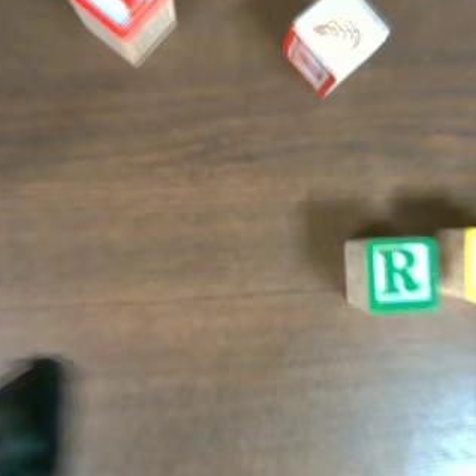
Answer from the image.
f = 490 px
What's the distance from my viewpoint to the green-lettered block at (389,264)?
[A] 7.8 inches
[B] 4.0 inches
A
width of the green-lettered block at (389,264)?
[A] 0.7 inches
[B] 6.9 inches
[C] 3.2 inches
[D] 1.5 inches
D
